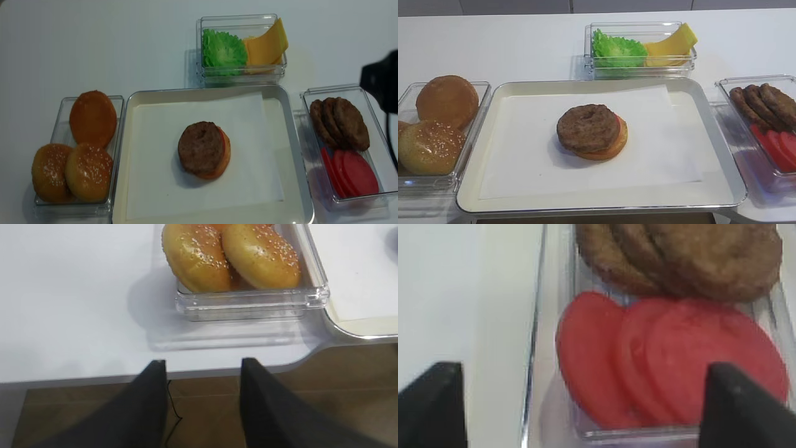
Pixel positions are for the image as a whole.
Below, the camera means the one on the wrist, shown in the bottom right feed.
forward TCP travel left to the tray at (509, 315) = 10.0 inches.
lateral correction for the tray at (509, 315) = Left.
